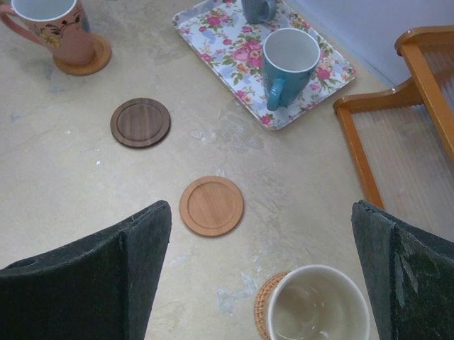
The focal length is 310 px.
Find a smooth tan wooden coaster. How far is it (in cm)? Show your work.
Pixel: (211, 205)
Edge pixels: (179, 206), (244, 206)
Apparent size = 244 - 179 = 65 px
Real size ≈ 9.1 cm
Distance = focal length * real size / apparent size = 310 * 9.1 / 65 = 43.4 cm
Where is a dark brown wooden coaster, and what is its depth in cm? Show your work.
Pixel: (140, 122)
Edge pixels: (110, 123), (170, 123)
Apparent size = 170 - 110 = 60 px
Real size ≈ 9.0 cm
Distance = focal length * real size / apparent size = 310 * 9.0 / 60 = 46.5 cm
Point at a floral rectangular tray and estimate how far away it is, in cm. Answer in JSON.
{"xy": [228, 53], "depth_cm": 54.9}
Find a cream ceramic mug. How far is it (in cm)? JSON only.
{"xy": [320, 308], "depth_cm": 37.2}
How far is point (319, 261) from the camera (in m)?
0.432
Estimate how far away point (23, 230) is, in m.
0.403
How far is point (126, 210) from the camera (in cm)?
42.8
